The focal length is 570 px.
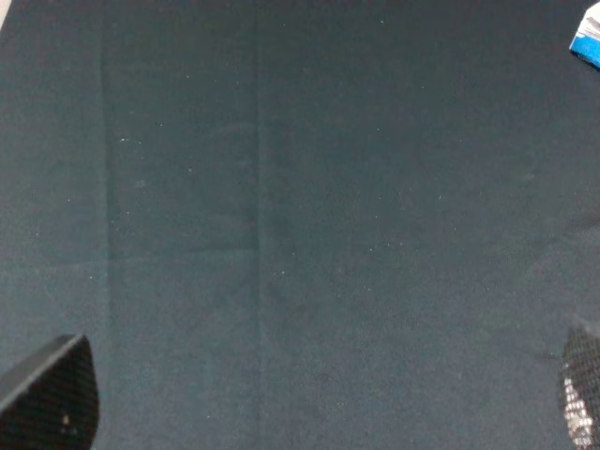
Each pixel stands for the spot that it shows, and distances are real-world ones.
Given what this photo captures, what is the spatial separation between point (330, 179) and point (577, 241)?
17.5 cm

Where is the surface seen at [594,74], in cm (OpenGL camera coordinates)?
(24.4, 12.2, -47.5)

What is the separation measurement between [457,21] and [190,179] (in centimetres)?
28.0

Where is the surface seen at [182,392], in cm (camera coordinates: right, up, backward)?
(-6.9, -10.0, -33.8)

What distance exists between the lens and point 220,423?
0.329 m

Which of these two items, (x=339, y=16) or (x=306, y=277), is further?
(x=339, y=16)

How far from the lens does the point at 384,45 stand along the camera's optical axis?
19.49 inches

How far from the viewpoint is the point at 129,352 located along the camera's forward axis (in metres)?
0.351

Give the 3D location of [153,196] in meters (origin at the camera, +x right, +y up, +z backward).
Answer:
(-0.105, 0.018, -0.411)

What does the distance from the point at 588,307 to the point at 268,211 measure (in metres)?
0.218

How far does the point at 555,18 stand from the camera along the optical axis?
510 millimetres

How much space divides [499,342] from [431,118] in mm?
185

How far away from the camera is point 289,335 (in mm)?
357

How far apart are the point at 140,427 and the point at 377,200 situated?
21.4 cm

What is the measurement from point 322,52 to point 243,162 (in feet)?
0.441

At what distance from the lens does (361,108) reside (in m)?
0.457

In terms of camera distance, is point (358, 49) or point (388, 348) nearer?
point (388, 348)

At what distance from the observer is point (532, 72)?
0.477 metres

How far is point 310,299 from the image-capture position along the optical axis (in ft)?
1.211

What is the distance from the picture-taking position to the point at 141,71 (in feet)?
1.567
